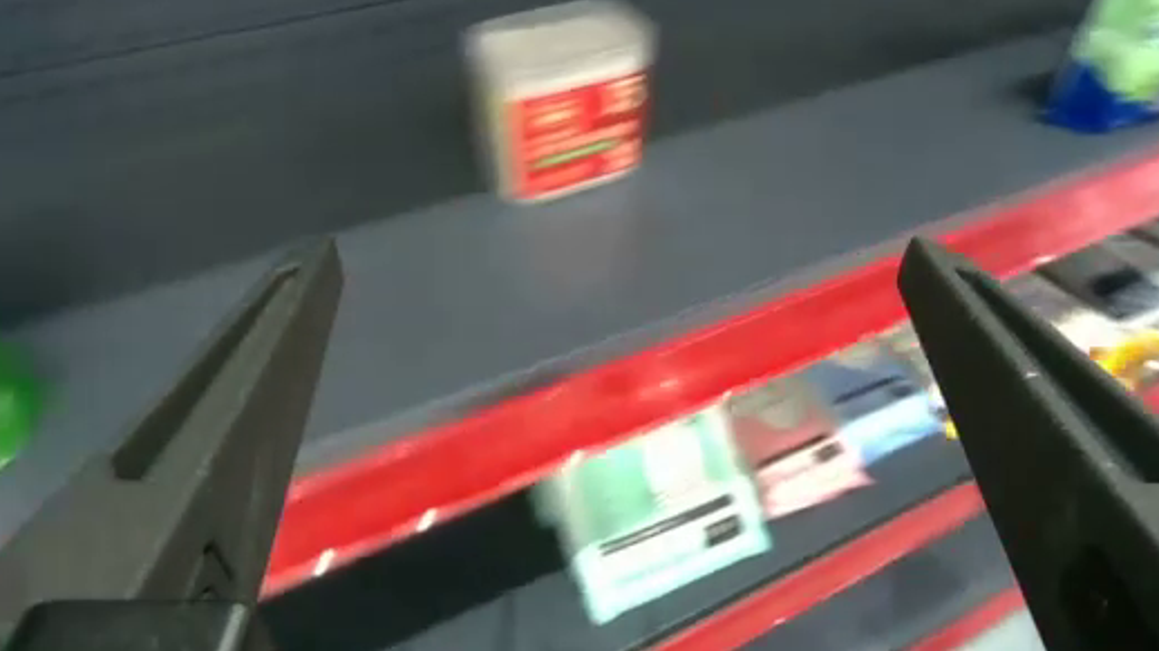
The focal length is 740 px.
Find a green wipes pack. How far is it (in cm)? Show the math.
Pixel: (647, 504)
Edges: (564, 552), (744, 471)
Apparent size = sqrt((744 - 564)^2 + (552 - 471)^2) = 197 px
Real size: about 18.6 cm
Distance = focal length * real size / apparent size = 740 * 18.6 / 197 = 69.9 cm
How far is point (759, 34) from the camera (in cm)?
59.3
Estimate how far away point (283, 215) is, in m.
0.430
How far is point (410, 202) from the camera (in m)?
0.435
